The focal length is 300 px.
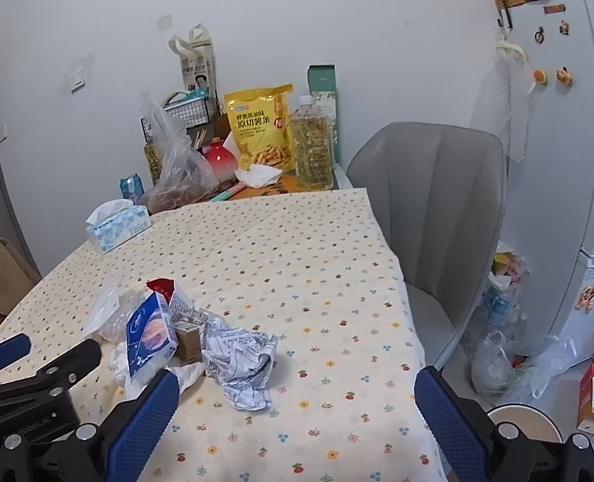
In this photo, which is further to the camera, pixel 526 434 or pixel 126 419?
pixel 526 434

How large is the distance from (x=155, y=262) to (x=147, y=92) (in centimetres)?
56.8

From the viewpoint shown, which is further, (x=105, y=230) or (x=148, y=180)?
(x=148, y=180)

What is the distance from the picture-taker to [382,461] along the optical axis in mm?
154

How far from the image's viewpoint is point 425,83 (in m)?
0.932

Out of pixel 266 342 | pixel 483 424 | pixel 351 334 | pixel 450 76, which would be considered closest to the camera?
pixel 483 424

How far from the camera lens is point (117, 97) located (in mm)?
987

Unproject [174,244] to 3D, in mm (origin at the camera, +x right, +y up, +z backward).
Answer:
(-225, -3, -523)

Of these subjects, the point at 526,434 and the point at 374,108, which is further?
the point at 374,108

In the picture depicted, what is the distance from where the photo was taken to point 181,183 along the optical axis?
0.737 m

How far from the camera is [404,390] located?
0.206 meters

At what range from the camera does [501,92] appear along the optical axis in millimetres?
872

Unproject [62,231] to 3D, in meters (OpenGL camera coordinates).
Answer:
(-1.275, 0.104, -1.272)

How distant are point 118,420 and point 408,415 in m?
0.198

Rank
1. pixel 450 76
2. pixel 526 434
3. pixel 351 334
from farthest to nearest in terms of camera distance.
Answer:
1. pixel 450 76
2. pixel 526 434
3. pixel 351 334

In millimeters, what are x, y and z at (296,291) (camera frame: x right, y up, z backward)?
(-1, -59, -348)

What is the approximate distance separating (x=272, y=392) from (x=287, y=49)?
3.526ft

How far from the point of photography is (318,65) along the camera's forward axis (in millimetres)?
878

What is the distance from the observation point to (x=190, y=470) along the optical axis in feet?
0.516

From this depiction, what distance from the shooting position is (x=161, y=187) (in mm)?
729

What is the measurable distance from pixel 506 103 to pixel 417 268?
810 mm

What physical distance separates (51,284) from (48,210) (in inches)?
46.53

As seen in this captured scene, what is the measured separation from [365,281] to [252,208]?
1.167 feet
